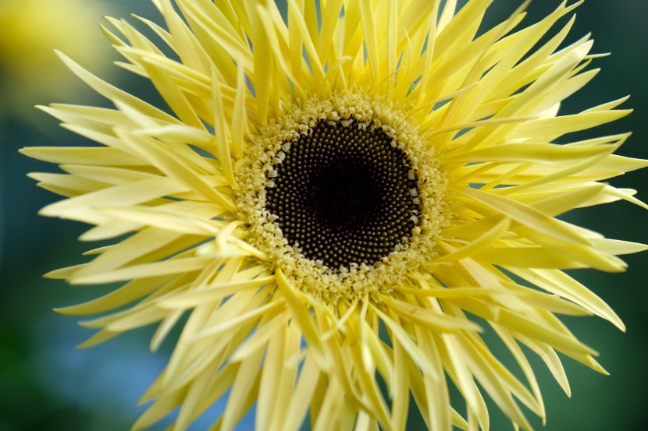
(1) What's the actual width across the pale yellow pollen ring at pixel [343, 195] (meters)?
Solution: 0.035 meters
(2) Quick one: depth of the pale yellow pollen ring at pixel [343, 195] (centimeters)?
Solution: 15.9 centimeters
